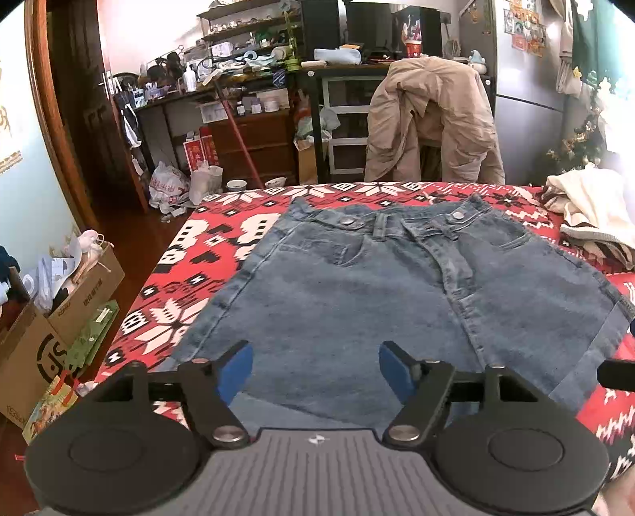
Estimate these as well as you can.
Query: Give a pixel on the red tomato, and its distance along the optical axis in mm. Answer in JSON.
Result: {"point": null, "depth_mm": null}
